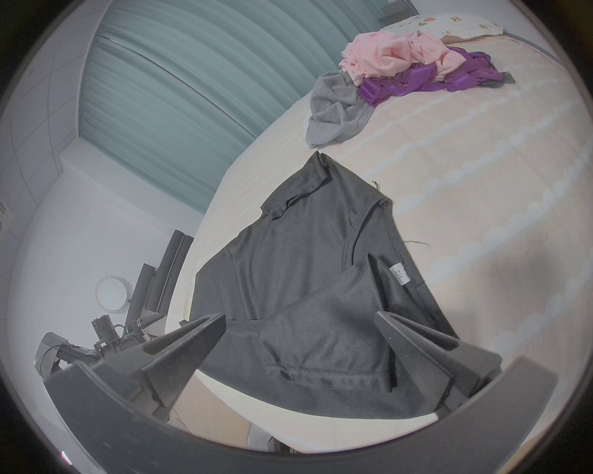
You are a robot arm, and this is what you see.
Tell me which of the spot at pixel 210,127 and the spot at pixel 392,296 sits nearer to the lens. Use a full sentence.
Of the spot at pixel 210,127 and the spot at pixel 392,296, nearest the camera position is the spot at pixel 392,296.

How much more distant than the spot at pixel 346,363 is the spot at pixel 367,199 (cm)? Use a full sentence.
Taking the spot at pixel 346,363 as the reference, the spot at pixel 367,199 is farther away by 6.4 cm.

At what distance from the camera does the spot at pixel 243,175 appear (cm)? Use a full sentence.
The z-distance from the camera to the spot at pixel 243,175 is 73.6 cm.

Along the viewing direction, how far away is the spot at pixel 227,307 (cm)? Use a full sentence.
The picture puts the spot at pixel 227,307 at a depth of 28.4 cm.

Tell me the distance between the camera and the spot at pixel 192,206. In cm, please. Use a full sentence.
The range from the camera to the spot at pixel 192,206 is 234.6 cm.

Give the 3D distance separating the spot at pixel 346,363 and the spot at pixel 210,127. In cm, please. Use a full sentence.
The estimated distance from the spot at pixel 210,127 to the spot at pixel 346,363 is 191.8 cm.

